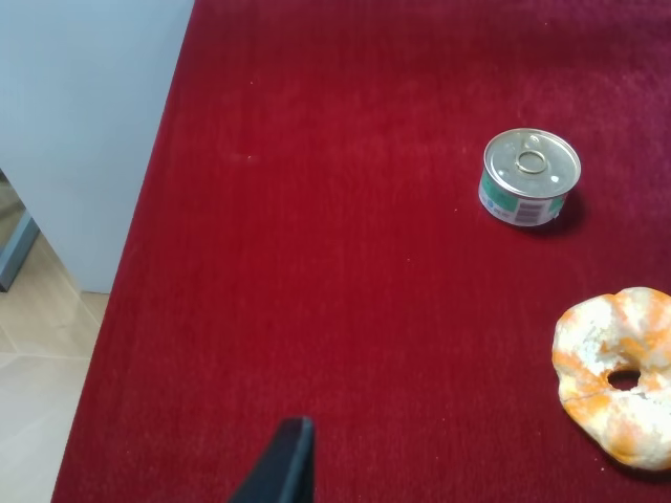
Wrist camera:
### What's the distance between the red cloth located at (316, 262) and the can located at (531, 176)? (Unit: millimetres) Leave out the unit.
157

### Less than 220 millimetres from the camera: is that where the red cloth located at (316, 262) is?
no

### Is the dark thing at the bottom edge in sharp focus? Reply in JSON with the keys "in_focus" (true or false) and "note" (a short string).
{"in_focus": false, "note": "The dark object at the bottom edge looks blurry."}

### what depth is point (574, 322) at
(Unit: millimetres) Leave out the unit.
379

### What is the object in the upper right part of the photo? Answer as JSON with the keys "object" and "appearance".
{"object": "can", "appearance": "short and round, with a silver pull-tab lid and a green and white label"}

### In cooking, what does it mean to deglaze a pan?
Adding liquid to loosen the browned bits

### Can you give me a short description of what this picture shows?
The picture looks down at a surface covered in deep red fabric, with a small metal can and a ring-shaped, bread-like item on the right side. A dark, blurry object pokes in from the bottom edge, and a pale panel and light-coloured floor are visible on the left.

